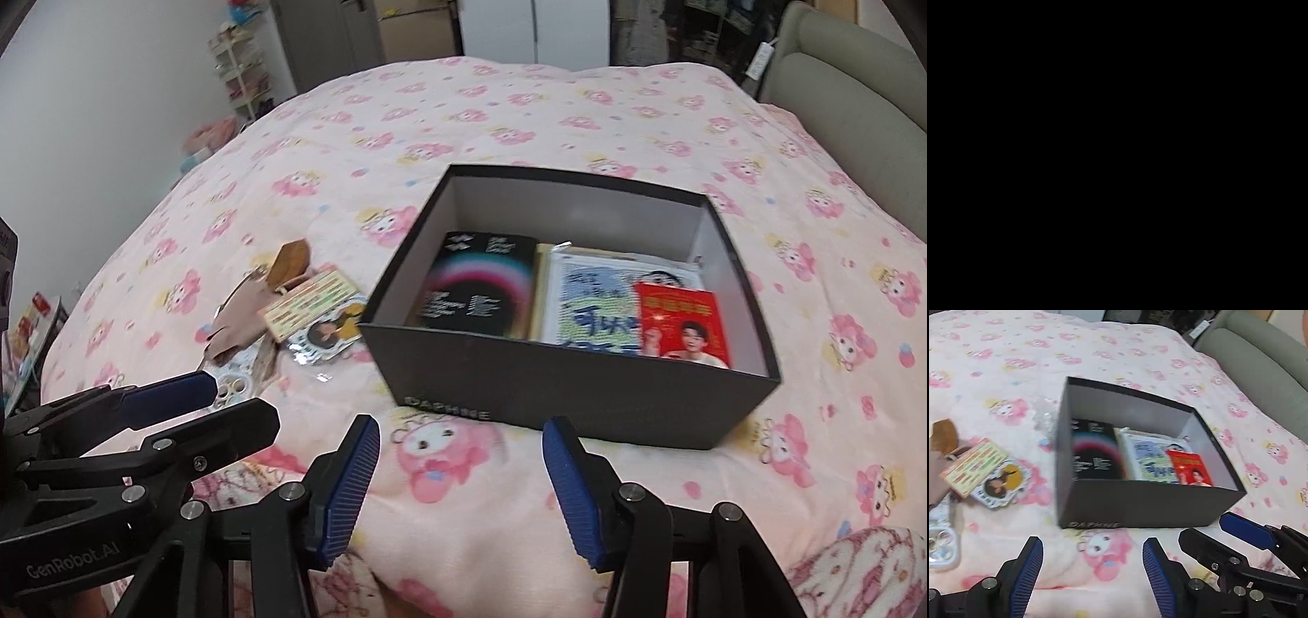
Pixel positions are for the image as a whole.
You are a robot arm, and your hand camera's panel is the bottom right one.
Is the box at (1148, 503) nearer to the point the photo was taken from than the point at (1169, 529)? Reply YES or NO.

YES

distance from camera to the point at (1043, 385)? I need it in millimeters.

That's 482 mm.

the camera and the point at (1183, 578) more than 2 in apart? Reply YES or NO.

YES

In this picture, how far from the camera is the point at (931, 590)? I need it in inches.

The depth is 1.9 in.

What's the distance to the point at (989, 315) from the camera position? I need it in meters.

The point at (989, 315) sits about 0.728 m away.

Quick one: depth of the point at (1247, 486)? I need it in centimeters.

Around 49.6 cm.

